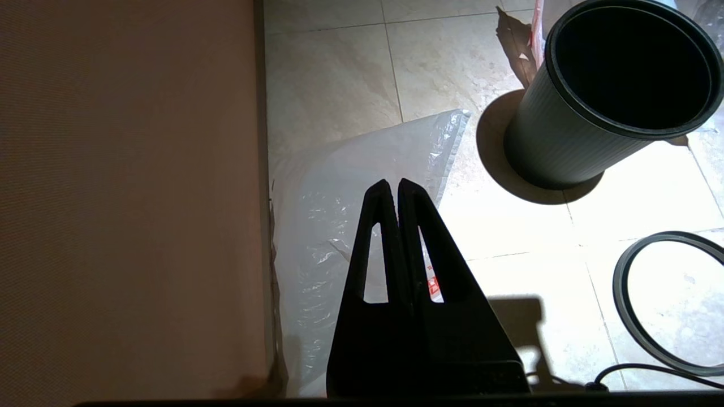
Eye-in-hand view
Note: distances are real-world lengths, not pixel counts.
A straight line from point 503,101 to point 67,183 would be 86.2 centimeters long.
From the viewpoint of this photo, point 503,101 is 86.4 centimeters away.
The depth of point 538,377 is 65.7 centimeters.
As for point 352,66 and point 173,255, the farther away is point 352,66.
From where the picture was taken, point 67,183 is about 20.3 centimeters away.
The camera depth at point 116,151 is 25.0 centimeters.
